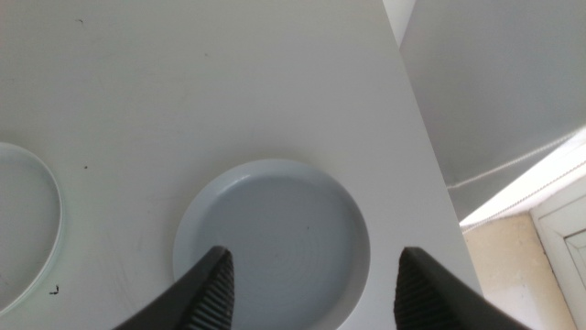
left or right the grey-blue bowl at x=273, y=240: left
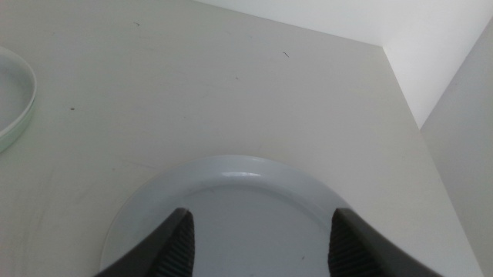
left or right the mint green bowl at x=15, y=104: left
